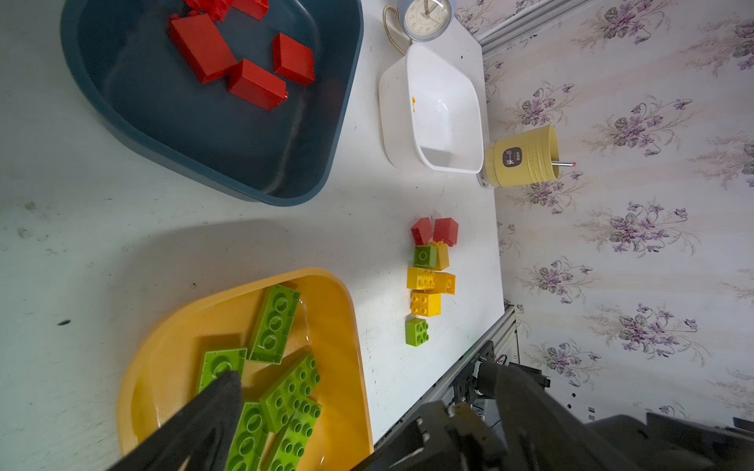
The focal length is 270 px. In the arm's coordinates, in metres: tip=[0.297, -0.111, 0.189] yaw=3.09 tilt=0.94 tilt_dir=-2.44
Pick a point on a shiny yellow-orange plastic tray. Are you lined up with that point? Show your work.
Shiny yellow-orange plastic tray: at (213, 324)
Spot straight below the gripper: (216, 318)
Gap right in the picture ~ -0.002 m
Gap up in the picture ~ -0.005 m
Picture right, in the arm's axes = (cos(yaw), sin(yaw)) = (cos(3.09), sin(3.09)) = (-0.999, 0.052)
Picture up, in the arm's axes = (-sin(yaw), cos(yaw)) = (-0.052, -0.999)
Move = gap right * picture right + gap up * picture up = -0.002 * (-0.999, 0.052) + (-0.005) * (-0.052, -0.999) = (0.002, 0.005) m
Target = tip + move = (0.297, -0.111) + (0.002, 0.005) = (0.299, -0.106) m
Distance to move = sqrt(0.002**2 + 0.005**2) = 0.005 m
Lined up (within 0.02 m)? 0.005 < 0.02, so yes
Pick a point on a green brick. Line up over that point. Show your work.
Green brick: at (294, 385)
Spot straight below the gripper: (216, 318)
Gap right in the picture ~ 0.064 m
Gap up in the picture ~ -0.064 m
Picture right, in the arm's axes = (cos(yaw), sin(yaw)) = (cos(3.09), sin(3.09)) = (-0.999, 0.052)
Picture up, in the arm's axes = (-sin(yaw), cos(yaw)) = (-0.052, -0.999)
Move = gap right * picture right + gap up * picture up = 0.064 * (-0.999, 0.052) + (-0.064) * (-0.052, -0.999) = (-0.061, 0.067) m
Target = tip + move = (0.297, -0.111) + (-0.061, 0.067) = (0.236, -0.044) m
Distance to move = sqrt((-0.061)**2 + 0.067**2) = 0.091 m
Lined up to begin with (within 0.02 m)? 0.091 >= 0.02, so no
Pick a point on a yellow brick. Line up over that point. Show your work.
Yellow brick: at (425, 301)
Spot straight below the gripper: (216, 318)
Gap right in the picture ~ 0.289 m
Gap up in the picture ~ -0.013 m, ignoring height (the point only appears above the landing spot because of the viewpoint)
Picture right, in the arm's axes = (cos(yaw), sin(yaw)) = (cos(3.09), sin(3.09)) = (-0.999, 0.052)
Picture up, in the arm's axes = (-sin(yaw), cos(yaw)) = (-0.052, -0.999)
Move = gap right * picture right + gap up * picture up = 0.289 * (-0.999, 0.052) + (-0.013) * (-0.052, -0.999) = (-0.288, 0.028) m
Target = tip + move = (0.297, -0.111) + (-0.288, 0.028) = (0.009, -0.083) m
Distance to move = sqrt((-0.288)**2 + 0.028**2) = 0.289 m
Lined up to begin with (within 0.02 m)? 0.289 >= 0.02, so no
